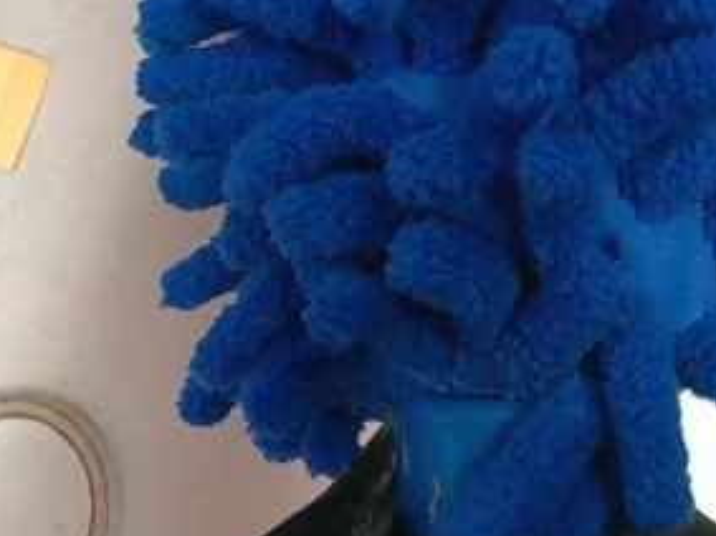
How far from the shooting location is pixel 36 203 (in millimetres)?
454

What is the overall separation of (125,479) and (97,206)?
0.12 m

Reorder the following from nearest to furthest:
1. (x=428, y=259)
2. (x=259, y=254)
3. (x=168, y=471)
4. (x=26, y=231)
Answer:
(x=428, y=259) < (x=259, y=254) < (x=168, y=471) < (x=26, y=231)

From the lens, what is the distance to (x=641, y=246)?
0.315ft

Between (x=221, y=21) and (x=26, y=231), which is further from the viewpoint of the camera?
(x=26, y=231)

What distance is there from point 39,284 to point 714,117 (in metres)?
0.39

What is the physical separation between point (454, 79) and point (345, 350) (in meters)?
0.03

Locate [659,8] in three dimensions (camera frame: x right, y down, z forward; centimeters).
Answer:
(2.8, -2.4, 9.0)

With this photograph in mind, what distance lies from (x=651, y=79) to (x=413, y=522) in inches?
2.02

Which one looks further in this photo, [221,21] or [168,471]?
[168,471]

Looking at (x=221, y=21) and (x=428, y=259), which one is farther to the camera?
(x=221, y=21)

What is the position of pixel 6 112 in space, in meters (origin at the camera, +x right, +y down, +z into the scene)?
(-0.150, -0.067, 0.462)

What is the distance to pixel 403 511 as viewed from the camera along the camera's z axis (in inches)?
4.27

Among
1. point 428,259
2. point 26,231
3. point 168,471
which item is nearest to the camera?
point 428,259

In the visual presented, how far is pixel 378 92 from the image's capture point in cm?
10.2

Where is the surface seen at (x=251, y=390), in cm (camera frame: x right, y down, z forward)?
(-1.2, 1.4, 11.5)

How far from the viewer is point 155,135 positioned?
0.12 metres

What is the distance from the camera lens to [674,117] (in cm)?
9.1

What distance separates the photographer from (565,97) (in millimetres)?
93

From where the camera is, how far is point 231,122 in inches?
4.48

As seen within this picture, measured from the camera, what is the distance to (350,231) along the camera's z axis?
100mm

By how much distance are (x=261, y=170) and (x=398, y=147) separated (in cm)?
1.6

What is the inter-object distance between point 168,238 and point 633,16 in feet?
1.16
